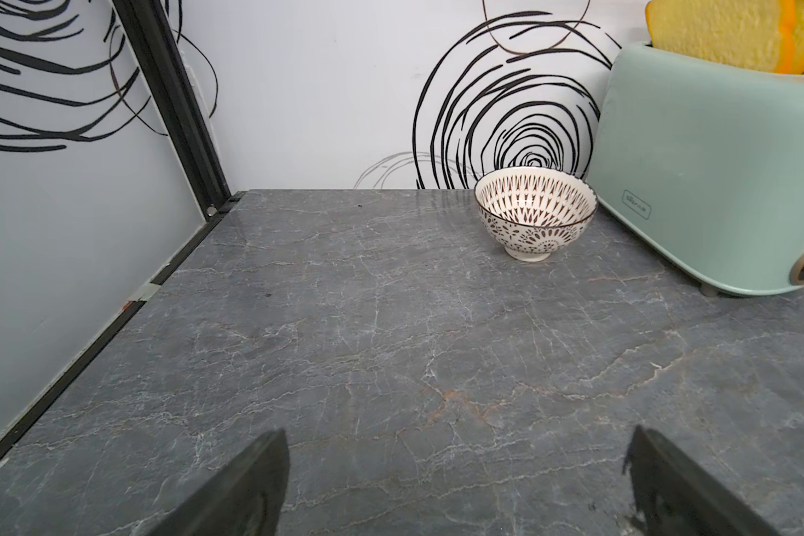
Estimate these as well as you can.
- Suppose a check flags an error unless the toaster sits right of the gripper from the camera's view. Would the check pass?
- yes
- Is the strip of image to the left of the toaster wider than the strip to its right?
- yes
